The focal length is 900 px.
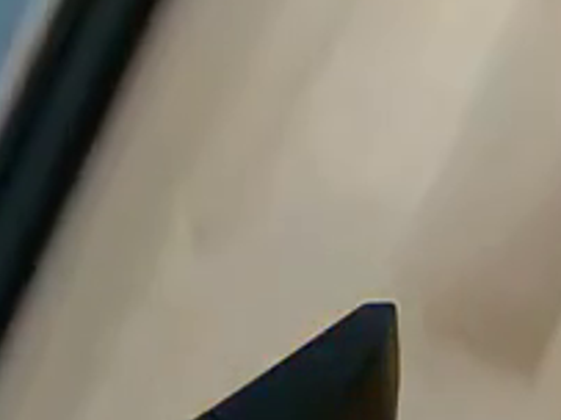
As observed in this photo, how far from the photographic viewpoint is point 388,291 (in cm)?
25.7

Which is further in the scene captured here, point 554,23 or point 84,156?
point 84,156

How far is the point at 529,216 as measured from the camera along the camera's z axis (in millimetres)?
244

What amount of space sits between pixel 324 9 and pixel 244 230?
2.72 inches

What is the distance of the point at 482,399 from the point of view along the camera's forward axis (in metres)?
0.246

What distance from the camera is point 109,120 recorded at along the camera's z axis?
0.288 meters

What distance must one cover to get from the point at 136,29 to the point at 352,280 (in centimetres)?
9.9

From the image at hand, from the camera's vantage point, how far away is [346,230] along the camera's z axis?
0.261 meters

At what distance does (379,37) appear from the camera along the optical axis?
26.0cm

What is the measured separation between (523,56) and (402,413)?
0.107 m

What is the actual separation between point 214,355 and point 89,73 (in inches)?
3.58

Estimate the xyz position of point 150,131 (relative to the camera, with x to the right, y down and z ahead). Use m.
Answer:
(-0.037, -0.024, 0.284)

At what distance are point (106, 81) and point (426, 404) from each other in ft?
0.440

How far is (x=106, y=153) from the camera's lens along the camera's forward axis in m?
0.288

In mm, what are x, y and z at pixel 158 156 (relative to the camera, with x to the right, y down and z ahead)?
(-35, -16, 284)

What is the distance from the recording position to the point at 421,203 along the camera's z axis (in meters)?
0.254

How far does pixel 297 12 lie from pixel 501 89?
0.065m

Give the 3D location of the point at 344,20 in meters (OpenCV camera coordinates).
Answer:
(0.019, -0.055, 0.264)

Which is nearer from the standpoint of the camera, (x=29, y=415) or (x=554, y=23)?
(x=554, y=23)

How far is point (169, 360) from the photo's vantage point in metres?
0.279

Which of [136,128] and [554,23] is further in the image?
[136,128]
